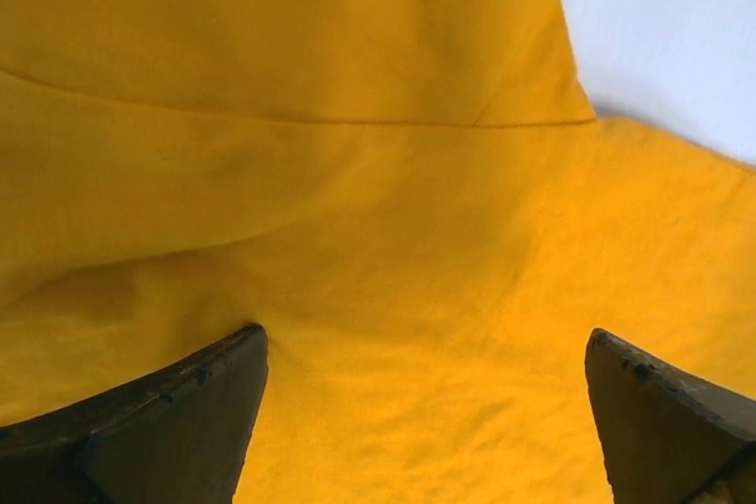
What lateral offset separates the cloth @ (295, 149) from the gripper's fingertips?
2.9 cm to the left
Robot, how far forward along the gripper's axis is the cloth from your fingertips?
Approximately 2.2 cm
